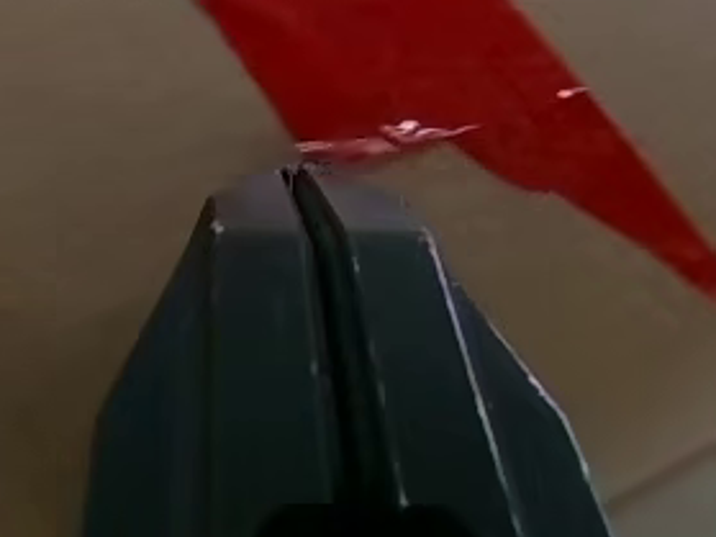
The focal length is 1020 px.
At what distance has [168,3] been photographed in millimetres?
128

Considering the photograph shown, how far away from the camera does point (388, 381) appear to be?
0.215ft

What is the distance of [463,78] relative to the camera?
0.453 feet

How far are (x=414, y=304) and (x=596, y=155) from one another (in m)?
0.075

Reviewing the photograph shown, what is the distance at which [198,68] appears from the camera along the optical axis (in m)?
0.123

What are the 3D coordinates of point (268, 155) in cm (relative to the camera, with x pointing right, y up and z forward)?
(-1.1, 1.3, 11.8)

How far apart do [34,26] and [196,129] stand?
0.081ft

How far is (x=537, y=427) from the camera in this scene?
2.64 inches

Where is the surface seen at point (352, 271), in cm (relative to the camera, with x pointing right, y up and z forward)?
(0.0, 0.0, 7.3)

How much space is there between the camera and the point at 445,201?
12.4 cm

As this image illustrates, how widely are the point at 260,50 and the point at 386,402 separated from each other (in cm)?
7.5

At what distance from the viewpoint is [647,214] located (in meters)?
0.136

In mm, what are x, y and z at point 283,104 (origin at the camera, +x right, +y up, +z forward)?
(-9, 20, 124)

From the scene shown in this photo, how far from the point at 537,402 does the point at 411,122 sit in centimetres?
6.7

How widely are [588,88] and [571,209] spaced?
2.5 centimetres

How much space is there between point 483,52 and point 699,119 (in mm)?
33

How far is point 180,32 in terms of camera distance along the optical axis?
12.6 centimetres

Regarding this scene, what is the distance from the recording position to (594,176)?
136mm
